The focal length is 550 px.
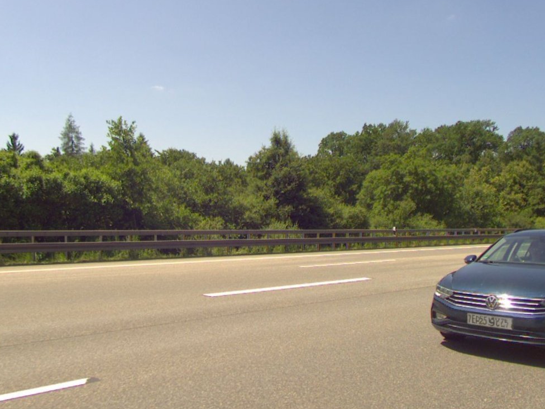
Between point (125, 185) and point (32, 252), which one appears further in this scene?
point (125, 185)

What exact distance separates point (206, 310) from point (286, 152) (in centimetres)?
3008

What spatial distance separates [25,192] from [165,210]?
27.1 ft

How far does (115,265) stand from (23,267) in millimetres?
2898

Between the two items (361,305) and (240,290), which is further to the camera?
(240,290)

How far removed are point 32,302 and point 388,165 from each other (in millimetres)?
49089

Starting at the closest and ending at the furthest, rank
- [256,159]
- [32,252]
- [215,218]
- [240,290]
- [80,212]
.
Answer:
[240,290]
[32,252]
[80,212]
[215,218]
[256,159]

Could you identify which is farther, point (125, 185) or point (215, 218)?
point (215, 218)

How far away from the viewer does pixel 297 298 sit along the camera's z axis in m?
11.0

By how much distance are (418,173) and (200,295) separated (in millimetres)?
44310

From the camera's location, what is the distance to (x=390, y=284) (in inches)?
545

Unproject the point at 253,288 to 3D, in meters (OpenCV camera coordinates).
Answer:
(-0.43, 1.80, 12.46)

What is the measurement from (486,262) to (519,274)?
3.05ft

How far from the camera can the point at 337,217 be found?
129ft

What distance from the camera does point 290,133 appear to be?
3962 cm

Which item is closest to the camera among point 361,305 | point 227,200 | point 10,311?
point 10,311

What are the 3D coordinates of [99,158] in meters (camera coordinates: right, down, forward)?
(-9.94, -2.53, 31.00)

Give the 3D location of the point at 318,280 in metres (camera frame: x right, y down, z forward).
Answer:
(1.15, 1.88, 14.48)

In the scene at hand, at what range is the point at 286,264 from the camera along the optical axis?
1948cm

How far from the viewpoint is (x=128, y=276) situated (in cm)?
1427

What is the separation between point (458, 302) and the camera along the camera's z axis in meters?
7.12

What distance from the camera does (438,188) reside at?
168ft

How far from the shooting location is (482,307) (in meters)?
6.76
